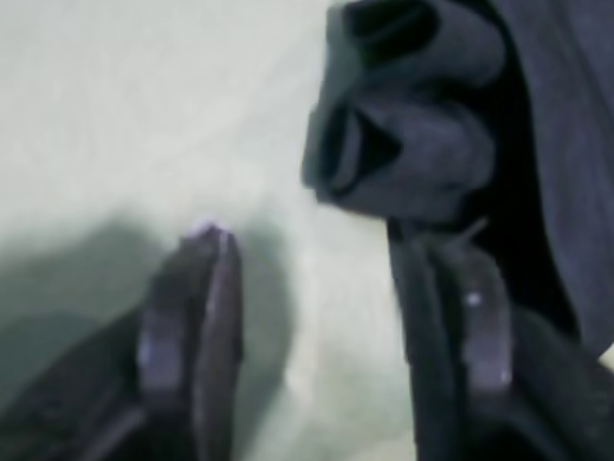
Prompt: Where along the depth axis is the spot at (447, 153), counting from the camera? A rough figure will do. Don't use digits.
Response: Six inches

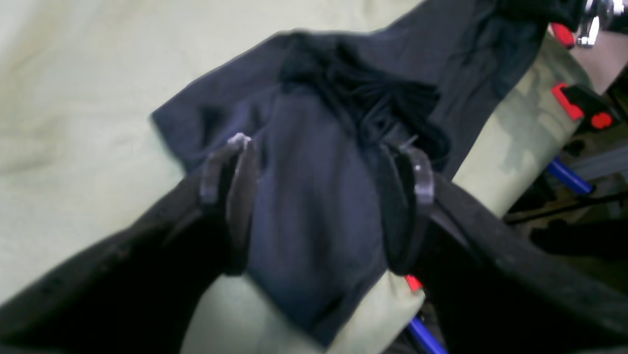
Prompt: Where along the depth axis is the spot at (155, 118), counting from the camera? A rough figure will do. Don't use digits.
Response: Eight inches

